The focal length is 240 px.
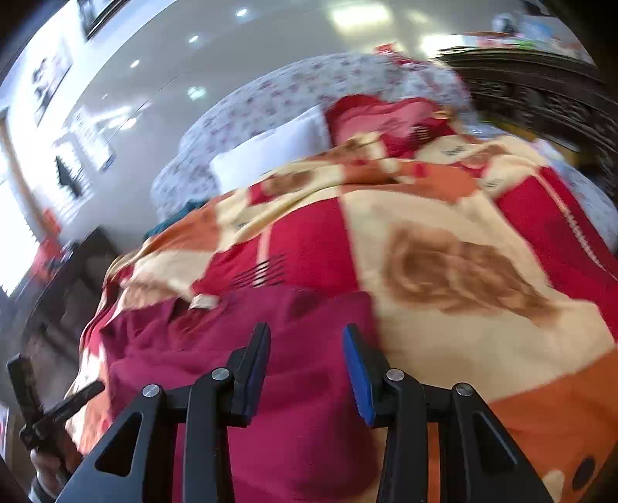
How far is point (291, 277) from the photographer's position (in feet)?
0.887

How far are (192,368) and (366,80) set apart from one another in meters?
0.870

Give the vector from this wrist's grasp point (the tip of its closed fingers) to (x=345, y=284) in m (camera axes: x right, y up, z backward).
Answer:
(0.041, 0.018, -0.120)

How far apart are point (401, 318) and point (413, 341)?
0.114 ft

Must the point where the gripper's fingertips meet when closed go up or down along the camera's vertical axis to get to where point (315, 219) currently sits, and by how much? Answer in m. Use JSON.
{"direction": "up", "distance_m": 0.101}

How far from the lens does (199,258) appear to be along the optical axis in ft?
1.402

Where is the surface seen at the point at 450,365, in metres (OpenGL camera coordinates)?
(0.104, -0.070, -0.136)

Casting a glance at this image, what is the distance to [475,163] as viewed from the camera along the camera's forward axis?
33.8cm

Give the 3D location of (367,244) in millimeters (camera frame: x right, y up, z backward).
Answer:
(73, 26, -272)

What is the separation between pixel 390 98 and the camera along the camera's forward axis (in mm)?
608

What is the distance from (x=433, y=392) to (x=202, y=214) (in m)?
0.508

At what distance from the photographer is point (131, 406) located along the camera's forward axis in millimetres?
50

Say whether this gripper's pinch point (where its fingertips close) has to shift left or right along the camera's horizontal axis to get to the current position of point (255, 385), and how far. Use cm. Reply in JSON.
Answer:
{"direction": "left", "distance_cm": 1.9}

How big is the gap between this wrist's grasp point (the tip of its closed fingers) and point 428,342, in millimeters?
98

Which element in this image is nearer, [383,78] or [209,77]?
[383,78]

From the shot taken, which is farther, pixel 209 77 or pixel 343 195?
pixel 209 77

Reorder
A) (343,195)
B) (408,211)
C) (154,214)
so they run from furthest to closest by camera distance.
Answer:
(154,214) → (343,195) → (408,211)

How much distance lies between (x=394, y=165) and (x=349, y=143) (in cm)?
26.2

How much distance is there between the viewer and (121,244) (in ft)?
4.797

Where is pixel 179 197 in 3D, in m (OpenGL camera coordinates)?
(-0.512, 0.281, -0.845)

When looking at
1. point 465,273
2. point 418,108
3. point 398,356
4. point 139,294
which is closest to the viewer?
point 398,356

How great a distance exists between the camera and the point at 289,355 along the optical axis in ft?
0.549

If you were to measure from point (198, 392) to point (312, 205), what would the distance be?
31.4cm

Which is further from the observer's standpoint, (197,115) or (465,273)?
(197,115)

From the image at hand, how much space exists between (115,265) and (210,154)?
20.45 inches

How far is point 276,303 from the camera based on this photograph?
0.233 m

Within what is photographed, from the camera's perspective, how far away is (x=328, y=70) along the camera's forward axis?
588 mm
